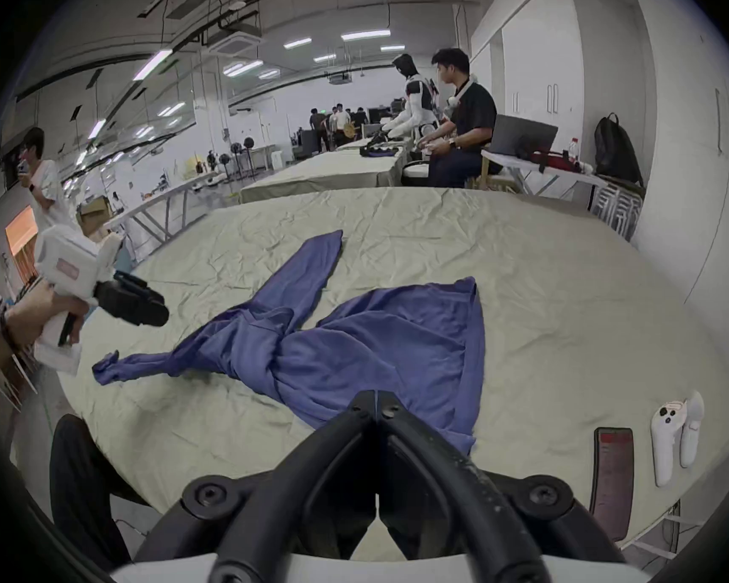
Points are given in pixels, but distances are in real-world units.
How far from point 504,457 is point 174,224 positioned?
4.854 metres

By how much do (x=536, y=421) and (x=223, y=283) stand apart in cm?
65.9

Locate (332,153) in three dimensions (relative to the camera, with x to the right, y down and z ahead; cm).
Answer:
(-43.0, -177.6, 276.0)

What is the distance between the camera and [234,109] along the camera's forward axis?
5.683 metres

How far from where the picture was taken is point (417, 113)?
1740 millimetres

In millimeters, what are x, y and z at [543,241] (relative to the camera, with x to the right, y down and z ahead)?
(487, -138, 529)

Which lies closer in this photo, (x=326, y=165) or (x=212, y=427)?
(x=212, y=427)

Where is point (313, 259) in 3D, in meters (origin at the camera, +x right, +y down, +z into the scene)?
(-0.120, -0.073, 0.548)

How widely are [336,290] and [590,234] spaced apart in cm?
84.4

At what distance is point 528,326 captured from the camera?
0.327 metres

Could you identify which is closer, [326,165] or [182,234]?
[182,234]

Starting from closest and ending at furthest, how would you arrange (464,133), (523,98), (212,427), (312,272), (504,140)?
(212,427), (312,272), (504,140), (464,133), (523,98)

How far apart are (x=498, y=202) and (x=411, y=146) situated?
388.2 cm

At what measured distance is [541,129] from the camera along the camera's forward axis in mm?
710

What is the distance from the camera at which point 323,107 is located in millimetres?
5830

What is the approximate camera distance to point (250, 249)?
0.649 metres

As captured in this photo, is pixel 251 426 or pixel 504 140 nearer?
pixel 251 426

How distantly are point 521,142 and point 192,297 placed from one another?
54.37 inches

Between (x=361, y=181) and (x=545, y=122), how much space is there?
1733 millimetres

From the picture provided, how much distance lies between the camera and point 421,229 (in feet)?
2.044

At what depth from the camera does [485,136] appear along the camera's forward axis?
44.29 inches

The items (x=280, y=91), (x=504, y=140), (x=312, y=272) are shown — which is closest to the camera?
(x=312, y=272)

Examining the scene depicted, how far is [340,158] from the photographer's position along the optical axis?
2.125 metres
